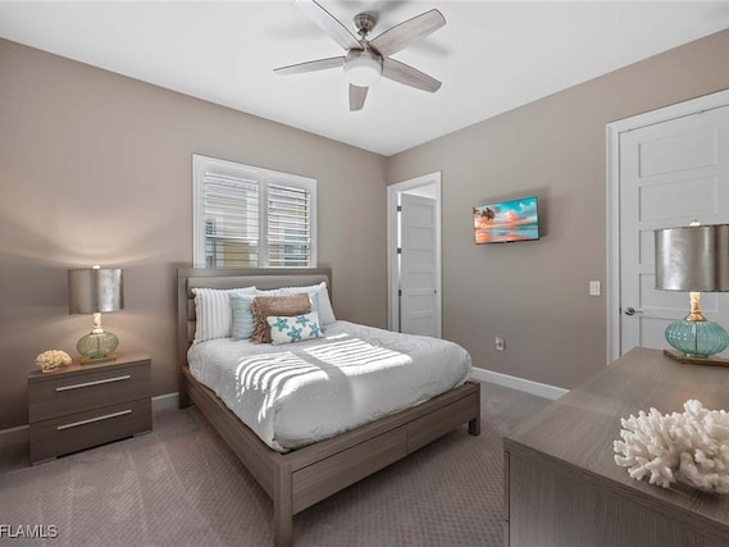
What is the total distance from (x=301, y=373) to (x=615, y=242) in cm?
274

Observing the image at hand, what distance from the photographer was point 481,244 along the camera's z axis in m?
3.79

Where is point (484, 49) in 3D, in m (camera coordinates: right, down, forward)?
(0.90, -1.67, 2.56)

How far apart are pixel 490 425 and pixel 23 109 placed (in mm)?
4259

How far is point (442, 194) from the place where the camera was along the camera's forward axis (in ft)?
13.9

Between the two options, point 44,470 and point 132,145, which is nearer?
point 44,470

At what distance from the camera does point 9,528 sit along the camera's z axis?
1795 mm

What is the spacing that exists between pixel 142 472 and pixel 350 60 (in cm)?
290

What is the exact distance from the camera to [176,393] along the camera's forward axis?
3267mm

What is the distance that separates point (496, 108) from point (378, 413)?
317cm

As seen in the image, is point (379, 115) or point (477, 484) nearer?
point (477, 484)

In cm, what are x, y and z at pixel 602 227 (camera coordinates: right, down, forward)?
(204, -39, 290)

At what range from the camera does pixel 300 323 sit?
2.97 m

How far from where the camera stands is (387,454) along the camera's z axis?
2.02 metres

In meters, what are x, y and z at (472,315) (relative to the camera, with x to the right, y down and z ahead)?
(1.24, 0.48, 3.96)

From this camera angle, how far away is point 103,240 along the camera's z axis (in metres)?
2.96

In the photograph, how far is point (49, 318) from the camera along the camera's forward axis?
108 inches

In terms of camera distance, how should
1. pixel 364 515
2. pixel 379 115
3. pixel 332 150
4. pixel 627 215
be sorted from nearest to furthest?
pixel 364 515, pixel 627 215, pixel 379 115, pixel 332 150

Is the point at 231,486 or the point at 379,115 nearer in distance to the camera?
the point at 231,486

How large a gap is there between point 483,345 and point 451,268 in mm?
965

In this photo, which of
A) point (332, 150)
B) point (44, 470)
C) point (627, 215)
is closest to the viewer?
point (44, 470)

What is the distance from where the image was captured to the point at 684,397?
4.17ft

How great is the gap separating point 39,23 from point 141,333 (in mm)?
2318
